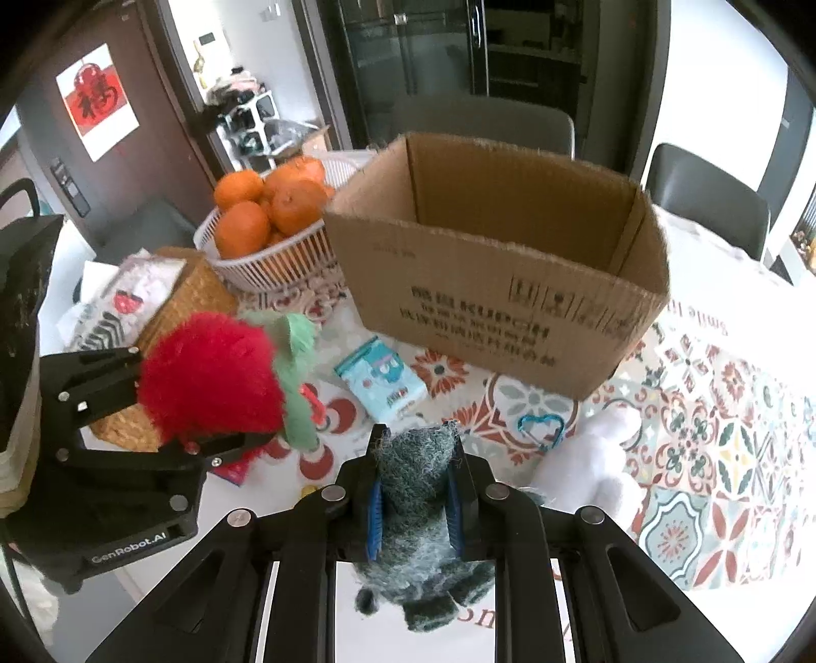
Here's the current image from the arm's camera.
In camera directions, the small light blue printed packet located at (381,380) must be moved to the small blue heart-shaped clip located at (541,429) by 13.9 cm right, 4.3 cm down and 1.2 cm back.
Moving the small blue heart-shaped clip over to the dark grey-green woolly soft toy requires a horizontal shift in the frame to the left.
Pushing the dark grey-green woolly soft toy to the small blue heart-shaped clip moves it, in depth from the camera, farther
